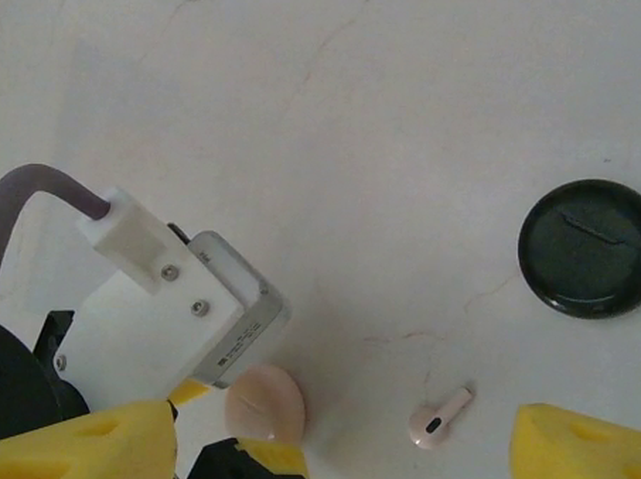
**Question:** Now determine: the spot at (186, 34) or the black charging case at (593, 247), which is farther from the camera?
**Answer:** The spot at (186, 34) is more distant.

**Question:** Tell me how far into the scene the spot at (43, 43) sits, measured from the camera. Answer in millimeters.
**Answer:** Roughly 565 millimeters from the viewpoint.

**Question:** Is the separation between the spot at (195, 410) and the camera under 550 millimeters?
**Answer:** yes

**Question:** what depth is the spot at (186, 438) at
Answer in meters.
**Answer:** Roughly 0.346 meters from the viewpoint.

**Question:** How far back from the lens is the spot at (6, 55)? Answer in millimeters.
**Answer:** It's roughly 633 millimeters from the lens.

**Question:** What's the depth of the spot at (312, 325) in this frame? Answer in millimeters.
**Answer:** Somewhere near 289 millimeters.

